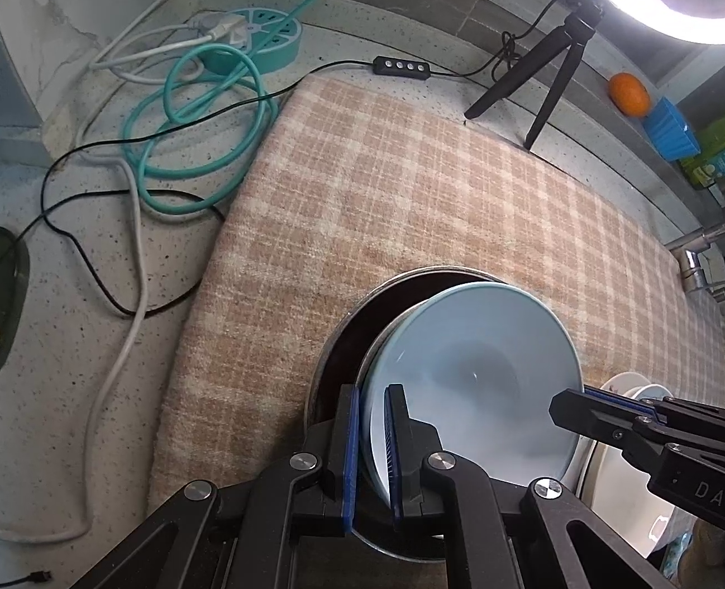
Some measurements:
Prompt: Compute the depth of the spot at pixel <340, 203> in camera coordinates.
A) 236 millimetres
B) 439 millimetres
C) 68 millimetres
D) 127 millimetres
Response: A)

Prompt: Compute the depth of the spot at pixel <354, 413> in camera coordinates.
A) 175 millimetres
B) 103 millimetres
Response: B)

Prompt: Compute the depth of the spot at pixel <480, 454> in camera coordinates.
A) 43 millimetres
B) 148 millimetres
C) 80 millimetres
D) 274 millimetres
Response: B)

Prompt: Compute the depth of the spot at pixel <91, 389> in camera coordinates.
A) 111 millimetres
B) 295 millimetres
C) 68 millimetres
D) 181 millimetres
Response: D)

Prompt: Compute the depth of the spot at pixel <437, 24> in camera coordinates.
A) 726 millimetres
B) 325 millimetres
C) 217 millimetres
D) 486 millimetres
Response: B)

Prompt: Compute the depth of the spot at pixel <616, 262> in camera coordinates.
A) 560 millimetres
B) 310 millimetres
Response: B)

